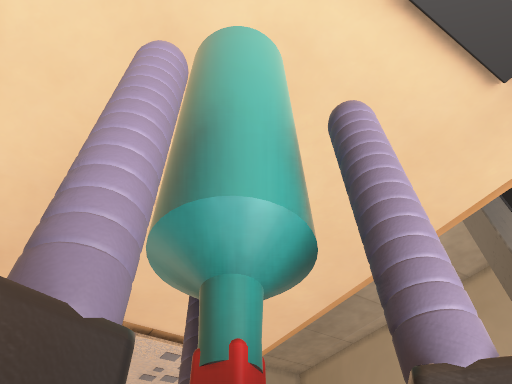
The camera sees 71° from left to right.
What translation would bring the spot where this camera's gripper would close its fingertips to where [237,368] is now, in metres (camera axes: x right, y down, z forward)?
(0.000, 0.061, -0.061)

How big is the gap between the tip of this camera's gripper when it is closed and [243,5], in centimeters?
22.9

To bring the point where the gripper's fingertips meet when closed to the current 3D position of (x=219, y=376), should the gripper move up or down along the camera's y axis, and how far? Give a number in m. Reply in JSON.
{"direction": "down", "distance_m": 0.063}

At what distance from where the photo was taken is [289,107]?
153 millimetres

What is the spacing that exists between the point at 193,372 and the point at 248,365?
0.013 m

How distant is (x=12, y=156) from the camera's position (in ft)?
1.383

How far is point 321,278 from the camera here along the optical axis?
0.605 meters

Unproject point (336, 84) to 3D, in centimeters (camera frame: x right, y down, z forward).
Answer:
(8.3, -11.1, 37.1)

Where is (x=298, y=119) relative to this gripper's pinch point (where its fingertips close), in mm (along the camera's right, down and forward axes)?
(51, -57, 259)

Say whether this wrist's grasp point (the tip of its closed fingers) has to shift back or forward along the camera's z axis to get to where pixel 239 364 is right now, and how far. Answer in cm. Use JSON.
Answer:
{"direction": "back", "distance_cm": 6.1}

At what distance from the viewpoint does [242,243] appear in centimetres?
9.5

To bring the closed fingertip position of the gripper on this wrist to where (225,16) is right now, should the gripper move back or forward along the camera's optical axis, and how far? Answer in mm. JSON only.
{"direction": "forward", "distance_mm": 185}

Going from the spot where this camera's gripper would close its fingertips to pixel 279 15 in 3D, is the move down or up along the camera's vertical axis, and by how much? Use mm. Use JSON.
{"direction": "up", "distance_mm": 136}

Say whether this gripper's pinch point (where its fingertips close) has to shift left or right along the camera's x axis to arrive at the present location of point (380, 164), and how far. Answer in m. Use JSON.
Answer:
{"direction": "right", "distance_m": 0.038}

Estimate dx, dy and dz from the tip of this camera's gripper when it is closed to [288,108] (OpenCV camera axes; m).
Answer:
(0.018, -0.011, 0.011)

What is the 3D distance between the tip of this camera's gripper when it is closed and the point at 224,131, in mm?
25

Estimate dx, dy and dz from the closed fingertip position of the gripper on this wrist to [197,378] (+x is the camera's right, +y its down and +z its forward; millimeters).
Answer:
(-9, 65, -59)

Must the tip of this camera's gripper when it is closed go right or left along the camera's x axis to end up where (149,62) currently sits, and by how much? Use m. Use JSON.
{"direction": "left", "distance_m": 0.024}
